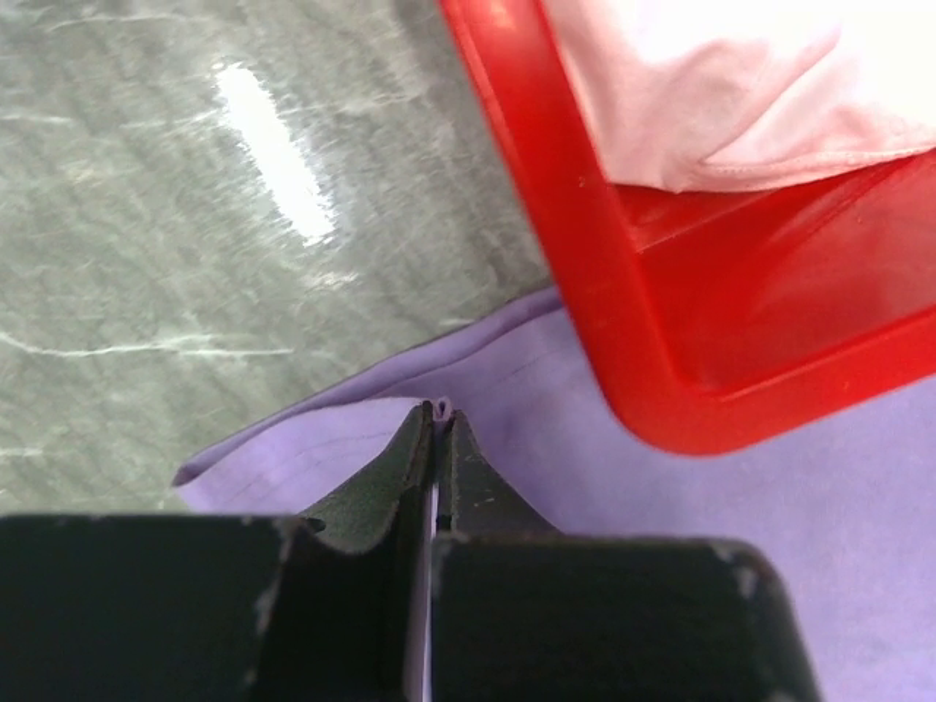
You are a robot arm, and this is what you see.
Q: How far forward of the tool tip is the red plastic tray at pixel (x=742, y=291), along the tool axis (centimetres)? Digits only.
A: 2.4
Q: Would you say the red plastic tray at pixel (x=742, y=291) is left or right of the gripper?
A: right
